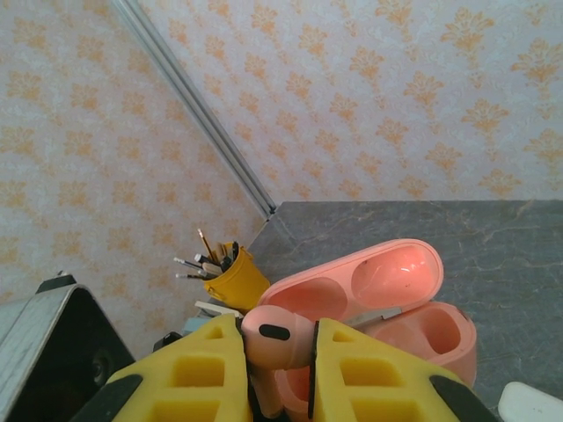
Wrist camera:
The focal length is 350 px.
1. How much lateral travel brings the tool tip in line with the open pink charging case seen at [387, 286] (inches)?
1.3 in to the right
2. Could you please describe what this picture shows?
A yellow gripper holds a pink earbud-shaped object in front of a pink case on a grey surface, with a yellow cup of pens and patterned wallpaper behind.
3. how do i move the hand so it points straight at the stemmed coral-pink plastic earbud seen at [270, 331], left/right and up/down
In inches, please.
0.1 in to the left and 0.4 in up
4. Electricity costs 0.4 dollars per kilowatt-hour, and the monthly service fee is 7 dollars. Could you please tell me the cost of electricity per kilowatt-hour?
Electricity costs 0.4 dollars per kilowatt-hour.
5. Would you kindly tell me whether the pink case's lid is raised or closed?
Raised, so it's open
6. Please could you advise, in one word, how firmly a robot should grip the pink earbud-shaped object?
Gently
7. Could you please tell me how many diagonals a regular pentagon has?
A regular pentagon has five diagonals.
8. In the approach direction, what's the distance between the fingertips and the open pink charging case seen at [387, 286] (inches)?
0.8 in
